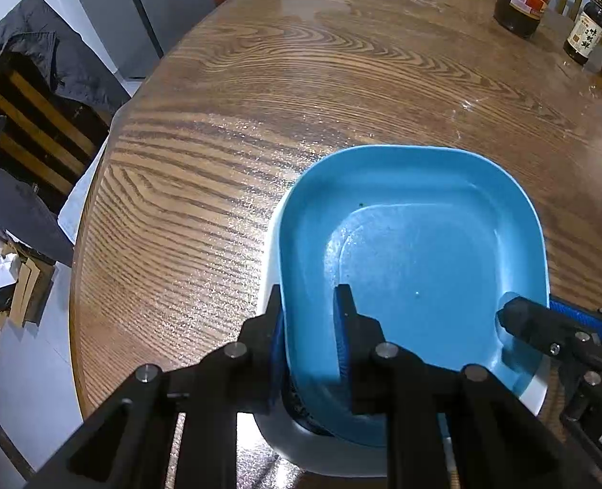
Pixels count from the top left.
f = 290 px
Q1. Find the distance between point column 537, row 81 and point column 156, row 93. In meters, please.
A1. 0.374

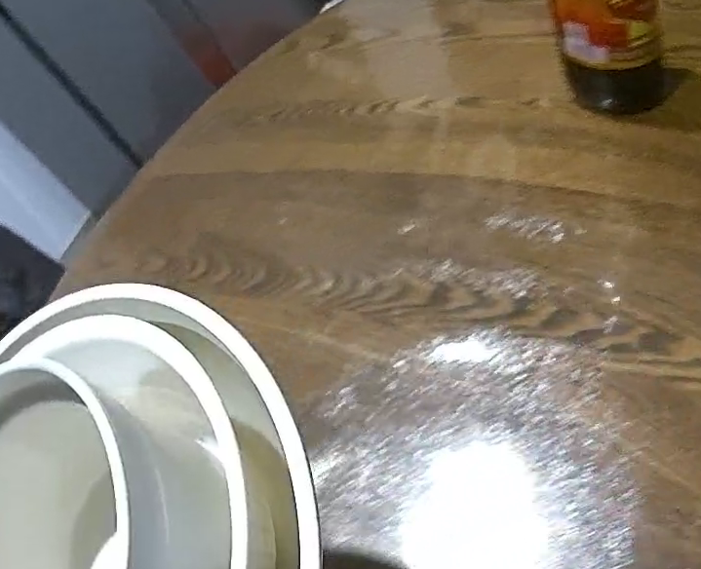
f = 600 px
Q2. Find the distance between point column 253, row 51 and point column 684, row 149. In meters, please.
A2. 1.122

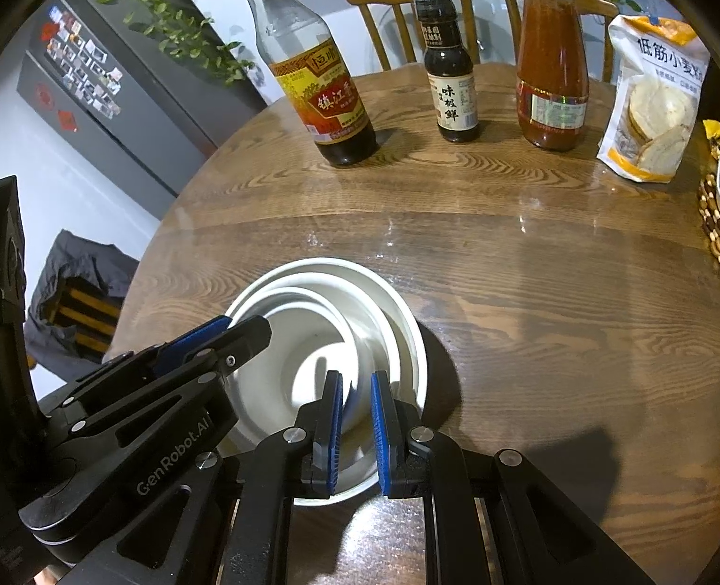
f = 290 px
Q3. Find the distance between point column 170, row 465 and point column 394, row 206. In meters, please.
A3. 0.243

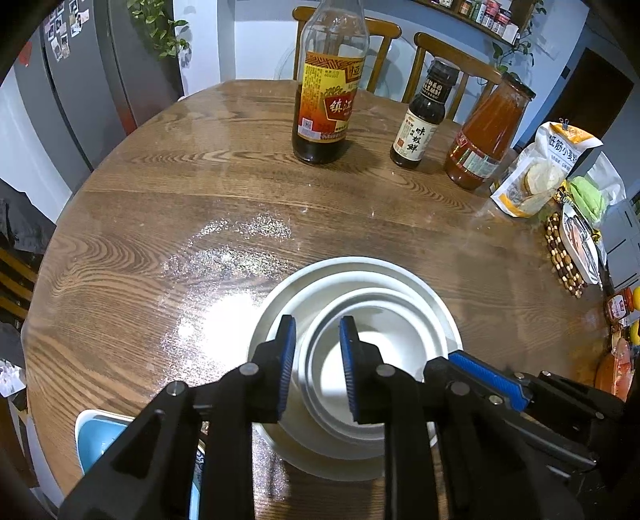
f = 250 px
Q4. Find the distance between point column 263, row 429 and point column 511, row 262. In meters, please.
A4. 0.337

